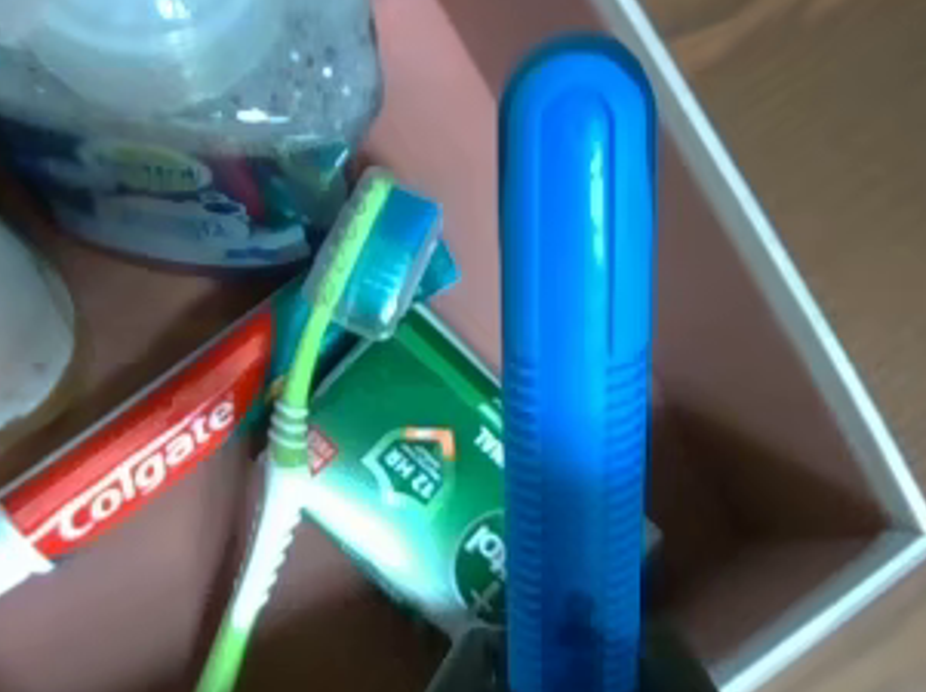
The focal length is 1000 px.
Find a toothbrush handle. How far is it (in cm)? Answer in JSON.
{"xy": [579, 124], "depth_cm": 6.4}
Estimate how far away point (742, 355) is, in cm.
23.0
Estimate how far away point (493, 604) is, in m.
0.235
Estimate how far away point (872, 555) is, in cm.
20.1
